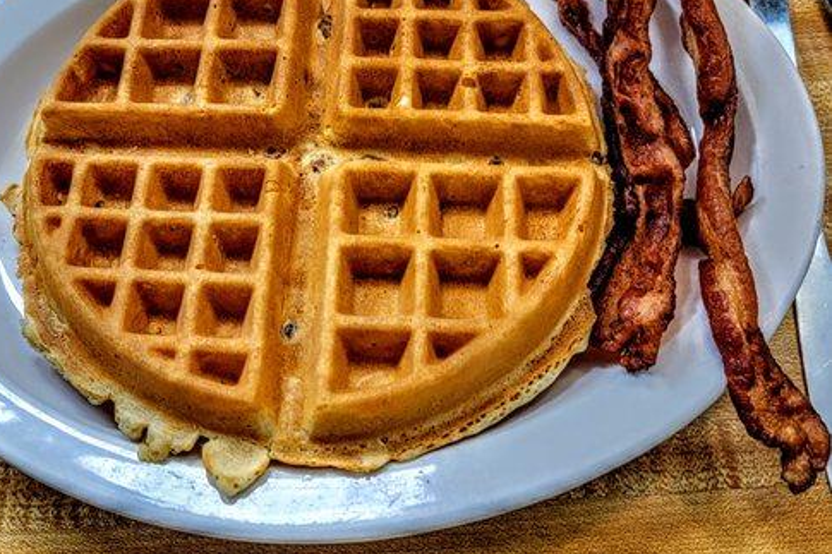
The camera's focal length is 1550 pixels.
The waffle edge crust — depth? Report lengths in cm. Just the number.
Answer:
51.1
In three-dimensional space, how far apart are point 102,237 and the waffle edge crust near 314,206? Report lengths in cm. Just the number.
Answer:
7.0
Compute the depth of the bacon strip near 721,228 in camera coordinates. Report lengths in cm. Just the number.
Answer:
47.0
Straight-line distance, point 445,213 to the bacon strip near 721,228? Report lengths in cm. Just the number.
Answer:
9.0
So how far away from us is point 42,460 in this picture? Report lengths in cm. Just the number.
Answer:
44.8
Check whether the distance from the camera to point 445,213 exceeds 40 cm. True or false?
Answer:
True.
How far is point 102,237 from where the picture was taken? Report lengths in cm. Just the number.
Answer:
49.9
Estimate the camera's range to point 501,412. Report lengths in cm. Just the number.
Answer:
46.3
